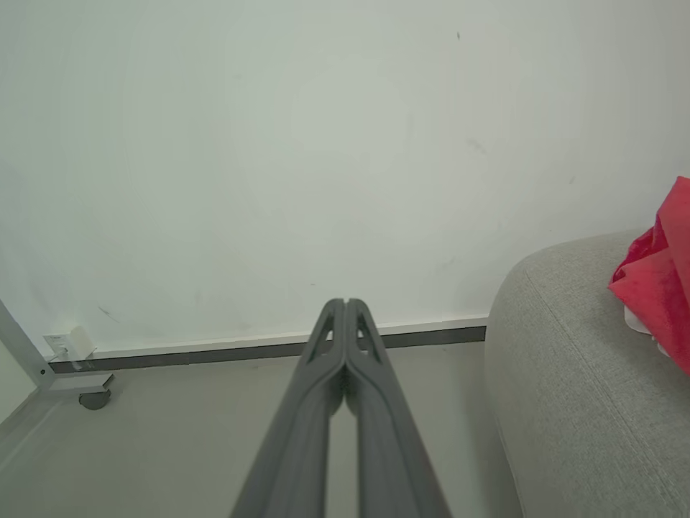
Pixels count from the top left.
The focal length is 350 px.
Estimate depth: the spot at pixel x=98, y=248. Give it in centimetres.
78.6cm
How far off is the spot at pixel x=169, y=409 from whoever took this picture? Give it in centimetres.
77.9cm
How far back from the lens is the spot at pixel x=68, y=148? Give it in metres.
0.693m
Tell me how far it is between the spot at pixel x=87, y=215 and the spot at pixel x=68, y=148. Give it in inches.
5.4in
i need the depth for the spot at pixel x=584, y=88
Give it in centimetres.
54.4cm
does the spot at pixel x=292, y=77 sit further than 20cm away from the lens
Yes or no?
Yes
